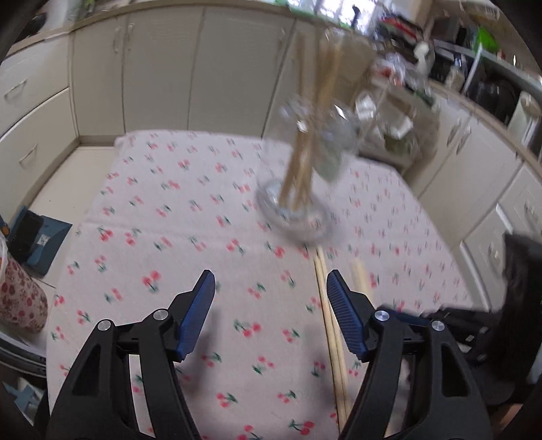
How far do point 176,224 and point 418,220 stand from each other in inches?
14.39

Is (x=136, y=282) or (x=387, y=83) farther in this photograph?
(x=387, y=83)

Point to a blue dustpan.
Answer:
(37, 237)

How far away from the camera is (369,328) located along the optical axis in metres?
0.069

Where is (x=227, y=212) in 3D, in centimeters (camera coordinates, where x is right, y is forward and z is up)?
(-4.2, 20.7, 0.8)

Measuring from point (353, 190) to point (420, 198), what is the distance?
843 millimetres

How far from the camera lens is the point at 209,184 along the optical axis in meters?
0.226

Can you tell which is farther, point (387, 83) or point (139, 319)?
point (387, 83)

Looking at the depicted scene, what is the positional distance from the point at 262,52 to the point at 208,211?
831mm

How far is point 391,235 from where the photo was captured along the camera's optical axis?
0.815 feet

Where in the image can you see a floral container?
(17, 298)

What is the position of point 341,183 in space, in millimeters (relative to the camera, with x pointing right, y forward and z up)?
(106, 296, 55)

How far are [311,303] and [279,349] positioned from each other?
48mm

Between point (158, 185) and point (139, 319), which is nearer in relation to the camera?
point (139, 319)

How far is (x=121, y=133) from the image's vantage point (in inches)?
33.86

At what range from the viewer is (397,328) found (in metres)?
0.063

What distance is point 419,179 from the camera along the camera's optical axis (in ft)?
2.807

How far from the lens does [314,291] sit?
171 mm

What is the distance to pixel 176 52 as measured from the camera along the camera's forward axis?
1.995 feet
